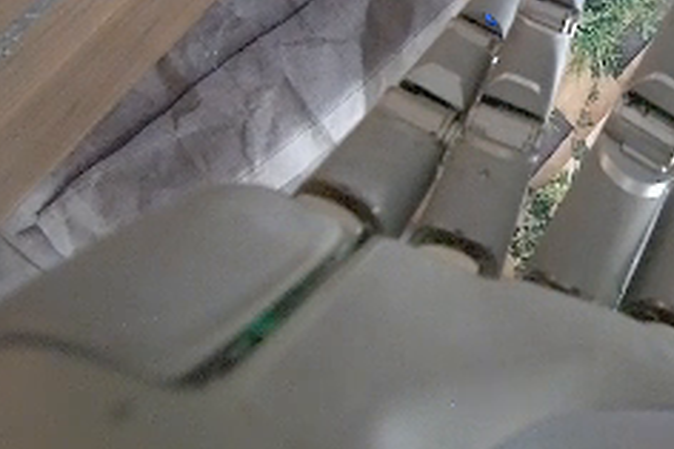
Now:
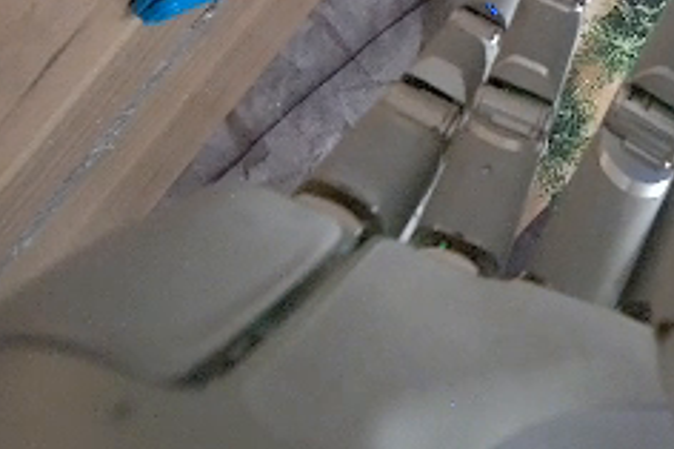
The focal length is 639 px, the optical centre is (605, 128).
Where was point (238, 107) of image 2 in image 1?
[170, 52]
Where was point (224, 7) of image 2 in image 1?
out of view
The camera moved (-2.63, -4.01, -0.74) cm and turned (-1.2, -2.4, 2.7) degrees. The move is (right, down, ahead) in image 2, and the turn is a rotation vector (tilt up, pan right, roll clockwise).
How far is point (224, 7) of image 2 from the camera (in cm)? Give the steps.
Match in image 1: out of view, so can't triangulate
Estimated depth ≈ 38.6 cm
